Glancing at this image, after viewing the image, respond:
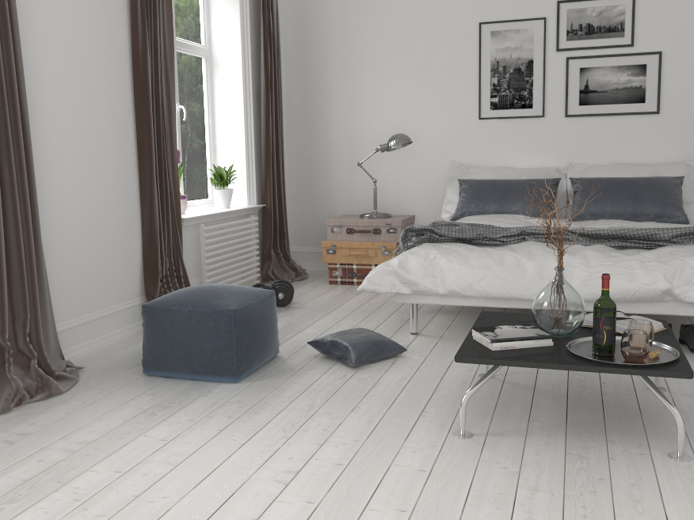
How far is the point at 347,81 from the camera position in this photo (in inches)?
251

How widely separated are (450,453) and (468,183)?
11.5 feet

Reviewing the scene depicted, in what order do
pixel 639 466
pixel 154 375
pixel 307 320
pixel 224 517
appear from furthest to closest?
pixel 307 320
pixel 154 375
pixel 639 466
pixel 224 517

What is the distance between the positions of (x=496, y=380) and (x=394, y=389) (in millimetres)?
502

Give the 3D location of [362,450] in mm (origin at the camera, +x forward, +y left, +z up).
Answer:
(2573, -56, -697)

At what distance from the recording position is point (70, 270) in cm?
382

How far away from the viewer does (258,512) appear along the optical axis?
214cm

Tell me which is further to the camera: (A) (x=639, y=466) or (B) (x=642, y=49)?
(B) (x=642, y=49)

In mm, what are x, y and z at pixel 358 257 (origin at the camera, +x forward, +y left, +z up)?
(5835, -95, 20)

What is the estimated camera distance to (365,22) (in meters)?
6.25

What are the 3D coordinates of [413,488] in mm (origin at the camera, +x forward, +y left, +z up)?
(2272, -213, -737)

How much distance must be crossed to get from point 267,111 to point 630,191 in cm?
297

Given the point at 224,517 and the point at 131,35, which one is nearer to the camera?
the point at 224,517

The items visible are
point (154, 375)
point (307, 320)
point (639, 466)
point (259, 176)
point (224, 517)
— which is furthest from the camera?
point (259, 176)

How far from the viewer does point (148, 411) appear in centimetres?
301

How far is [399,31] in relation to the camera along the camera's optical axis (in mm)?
6166

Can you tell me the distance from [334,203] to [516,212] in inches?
72.7

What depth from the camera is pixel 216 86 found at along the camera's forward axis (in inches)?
231

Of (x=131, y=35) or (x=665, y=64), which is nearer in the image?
(x=131, y=35)

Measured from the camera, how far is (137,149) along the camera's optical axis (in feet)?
14.4

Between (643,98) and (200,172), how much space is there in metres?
3.65

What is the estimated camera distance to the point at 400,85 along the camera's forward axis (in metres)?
6.23

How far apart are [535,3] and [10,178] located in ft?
14.5
